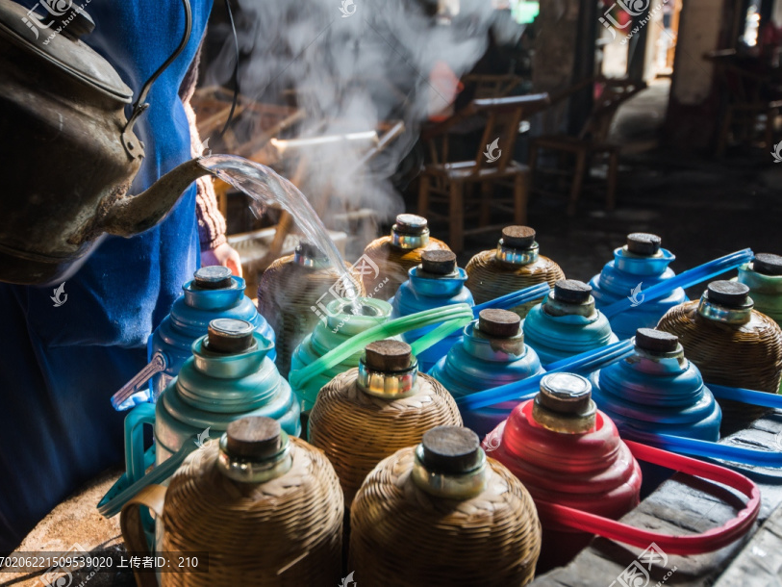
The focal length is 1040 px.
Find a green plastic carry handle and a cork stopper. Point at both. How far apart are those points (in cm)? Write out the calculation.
Green plastic carry handle: pixel (389, 331), depth ≈ 103.8 cm
Cork stopper: pixel (450, 449), depth ≈ 79.8 cm
Difference in the image plane ≈ 9.0 cm
Depth difference = 103.8 - 79.8 = 24.0 cm
Straight-line distance = sqrt(difference in the image plane^2 + depth difference^2) = sqrt(9.0^2 + 24.0^2) = 25.6 cm
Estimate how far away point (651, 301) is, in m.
1.250
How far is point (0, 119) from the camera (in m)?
0.901
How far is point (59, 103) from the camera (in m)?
0.942
